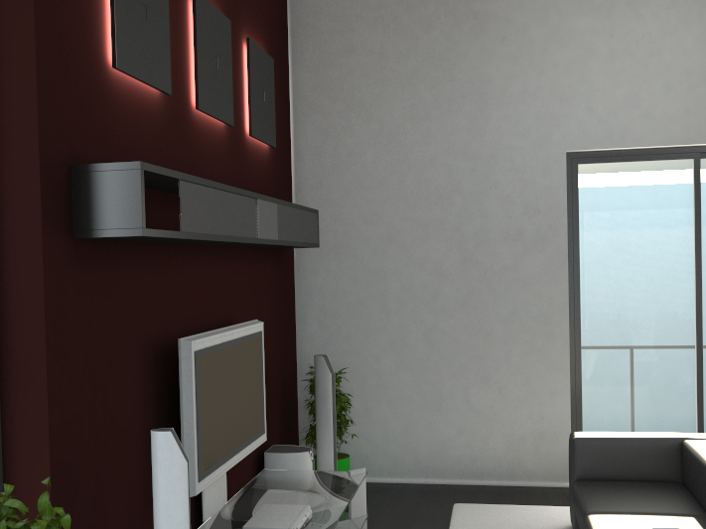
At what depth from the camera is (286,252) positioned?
7.23 metres

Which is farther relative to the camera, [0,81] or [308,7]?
[308,7]

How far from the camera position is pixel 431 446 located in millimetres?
7321

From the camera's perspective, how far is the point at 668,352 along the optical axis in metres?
7.12

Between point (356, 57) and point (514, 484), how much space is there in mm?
3758

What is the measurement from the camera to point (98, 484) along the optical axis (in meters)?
3.71

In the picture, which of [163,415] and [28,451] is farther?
[163,415]

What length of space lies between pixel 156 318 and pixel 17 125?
1385 millimetres

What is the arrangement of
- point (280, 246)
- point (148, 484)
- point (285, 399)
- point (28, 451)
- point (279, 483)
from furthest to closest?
point (285, 399) > point (280, 246) > point (279, 483) > point (148, 484) > point (28, 451)

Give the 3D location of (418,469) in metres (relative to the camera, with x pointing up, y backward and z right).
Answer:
(-1.72, -7.34, 0.55)

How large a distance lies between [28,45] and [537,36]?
4.82 m

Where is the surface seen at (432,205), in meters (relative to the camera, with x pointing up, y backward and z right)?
(0.48, -7.31, 0.65)

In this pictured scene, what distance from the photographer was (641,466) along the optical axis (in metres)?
5.78

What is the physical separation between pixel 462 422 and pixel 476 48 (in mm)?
3059

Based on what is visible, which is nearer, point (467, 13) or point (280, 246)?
point (280, 246)

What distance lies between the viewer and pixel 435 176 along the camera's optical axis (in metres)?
7.30

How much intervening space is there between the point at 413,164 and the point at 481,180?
1.86ft

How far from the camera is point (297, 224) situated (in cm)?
629

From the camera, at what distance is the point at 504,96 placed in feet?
23.7

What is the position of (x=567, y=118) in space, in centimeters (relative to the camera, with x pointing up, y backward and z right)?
(116, -714, 171)

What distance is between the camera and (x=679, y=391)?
711 cm

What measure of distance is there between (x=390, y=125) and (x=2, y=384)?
15.2 feet

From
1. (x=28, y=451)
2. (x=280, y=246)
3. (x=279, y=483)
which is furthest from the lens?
(x=280, y=246)
